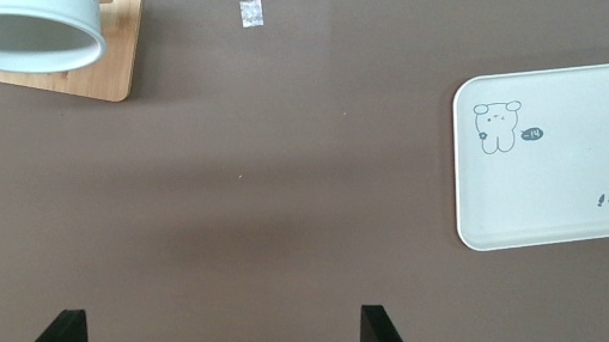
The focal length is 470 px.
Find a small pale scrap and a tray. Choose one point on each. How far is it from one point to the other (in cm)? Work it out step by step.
Small pale scrap: pixel (250, 8), depth ≈ 54.0 cm
Tray: pixel (543, 138), depth ≈ 57.2 cm
Difference across the image ≈ 39.4 cm
Depth difference = 57.2 - 54.0 = 3.2 cm
Straight-line distance = √(difference across the image² + depth difference²) = √(39.4² + 3.2²) = 39.5 cm
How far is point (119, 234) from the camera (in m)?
0.569
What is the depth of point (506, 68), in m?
0.561
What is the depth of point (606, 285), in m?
0.603
